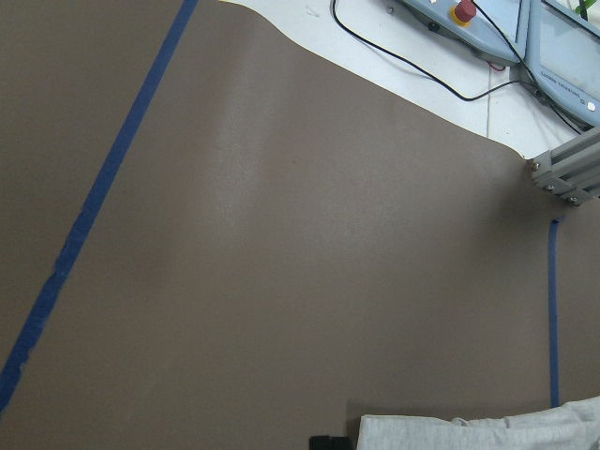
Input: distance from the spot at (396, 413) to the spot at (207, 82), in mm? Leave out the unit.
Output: 287
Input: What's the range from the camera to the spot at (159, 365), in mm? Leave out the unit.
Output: 265
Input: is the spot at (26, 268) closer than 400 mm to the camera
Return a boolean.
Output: True
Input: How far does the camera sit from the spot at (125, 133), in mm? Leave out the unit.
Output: 304
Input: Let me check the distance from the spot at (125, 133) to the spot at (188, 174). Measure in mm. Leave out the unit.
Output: 51
